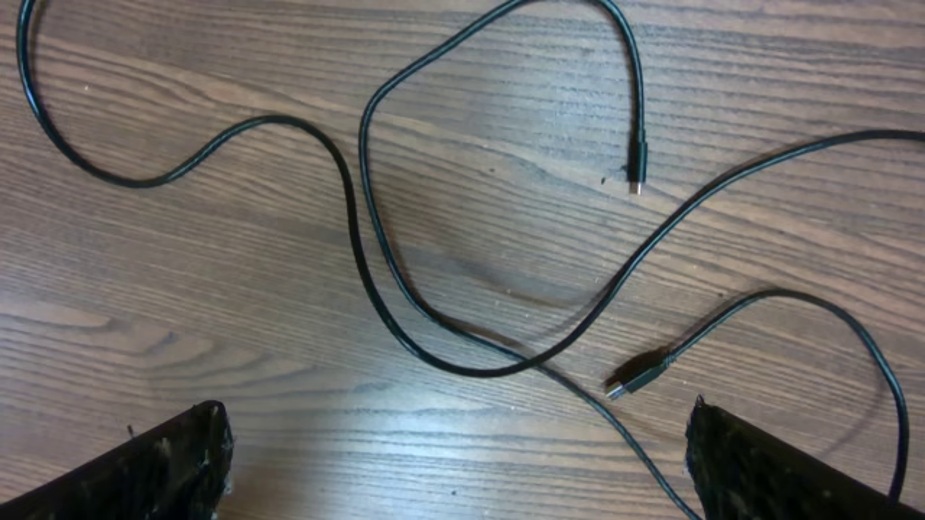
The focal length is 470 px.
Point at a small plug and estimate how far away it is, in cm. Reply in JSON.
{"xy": [646, 366], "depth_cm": 29.4}
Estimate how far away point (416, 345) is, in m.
0.299
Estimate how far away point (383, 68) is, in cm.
26.3
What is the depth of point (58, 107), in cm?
27.3
